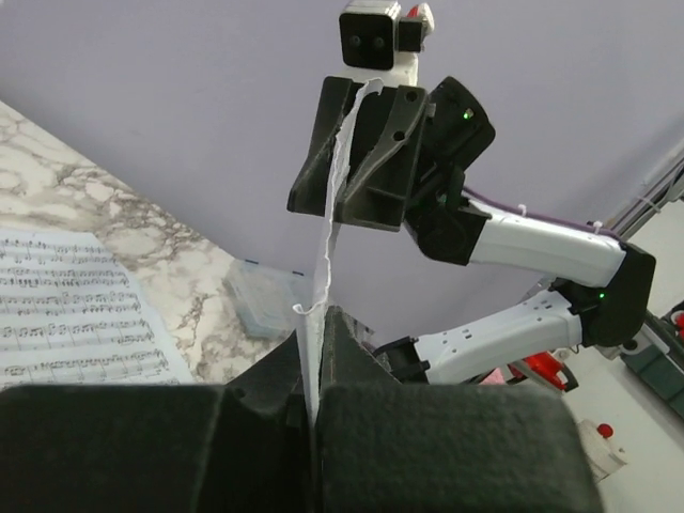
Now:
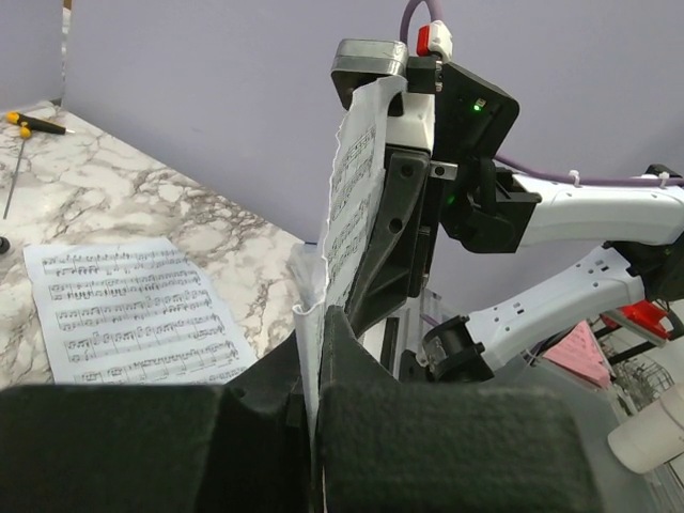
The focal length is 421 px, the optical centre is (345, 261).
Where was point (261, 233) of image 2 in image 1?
[196, 247]
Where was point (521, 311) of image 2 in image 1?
[469, 336]
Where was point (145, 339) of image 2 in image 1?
[58, 338]
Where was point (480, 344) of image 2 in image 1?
[426, 362]
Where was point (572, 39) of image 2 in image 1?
[509, 99]
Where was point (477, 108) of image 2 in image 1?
moved
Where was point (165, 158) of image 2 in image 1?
[94, 157]
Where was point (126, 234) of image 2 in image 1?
[44, 224]
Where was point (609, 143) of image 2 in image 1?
[534, 194]
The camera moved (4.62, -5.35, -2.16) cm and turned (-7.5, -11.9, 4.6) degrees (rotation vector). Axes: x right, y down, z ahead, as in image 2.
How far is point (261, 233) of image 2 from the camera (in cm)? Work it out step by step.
Same point in image 1: (196, 247)
Lens distortion: small
Corrected for the turn = (196, 247) rotated by (7.5, 11.9, -4.6) degrees = (285, 201)
Disparity in y = 201 − 233 = -32 px
Pixels from centre = 201 − 261 = -60 px
Depth = (focal length × move down − pixels from centre × move ahead) ÷ disparity = (421 × (-5.35) − (-60) × (-2.16)) ÷ (-32) = (-2252.35 − 129.6) ÷ (-32) = -2381.95 ÷ (-32) = 74.4 cm
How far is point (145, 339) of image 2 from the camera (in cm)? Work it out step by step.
Same point in image 1: (58, 338)
Lens distortion: small
Corrected for the turn = (58, 338) rotated by (7.5, 11.9, -4.6) degrees = (179, 294)
Disparity in y = 294 − 339 = -45 px
Pixels from centre = 294 − 261 = 33 px
Depth = (focal length × move down − pixels from centre × move ahead) ÷ disparity = (421 × (-5.35) − 33 × (-2.16)) ÷ (-45) = (-2252.35 − (-71.28)) ÷ (-45) = -2181.07 ÷ (-45) = 48.5 cm
